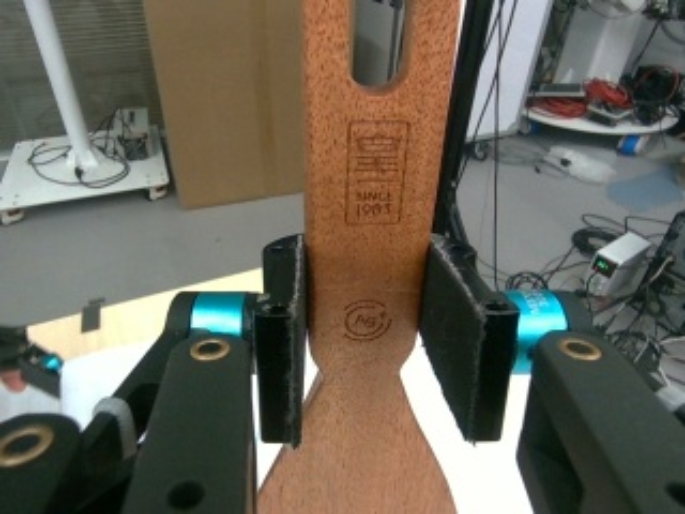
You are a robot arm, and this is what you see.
At which pixel can you see a spatula, and how far away, in m?
Answer: (x=377, y=215), 0.09 m
Okay, how far behind point (x=78, y=273) does point (x=84, y=131) sit? Answer in a sentence.
Answer: I'd say 0.34 m.
distance from point (x=523, y=106) to point (x=270, y=71)? Tell me briefly.
Answer: Approximately 1.47 m.
